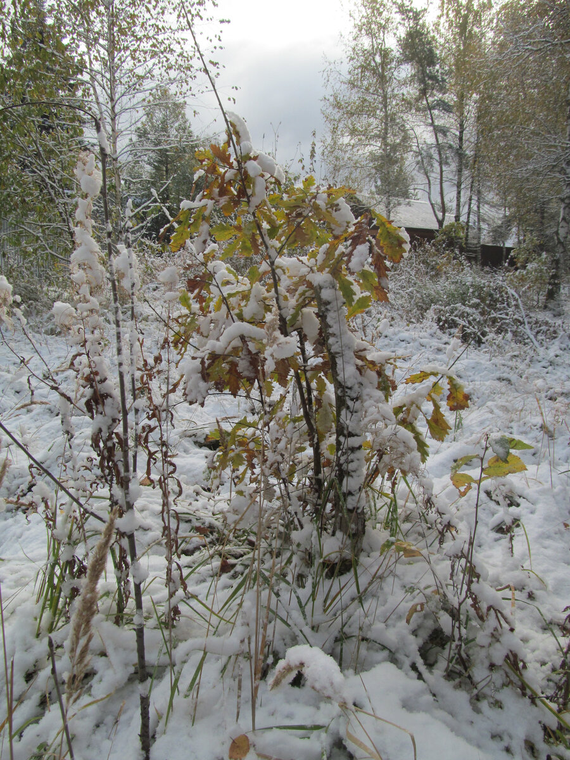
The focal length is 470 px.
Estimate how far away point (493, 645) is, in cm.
114.5
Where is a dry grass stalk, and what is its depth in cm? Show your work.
Pixel: (87, 612)
Endpoints: (68, 704), (113, 510)
Apparent span = √((113 − 68)² + (704 − 510)²) = 199 px
True span ≈ 33.8 cm
Depth = focal length × true span / apparent span = 470 × 33.8 / 199 = 79.8 cm
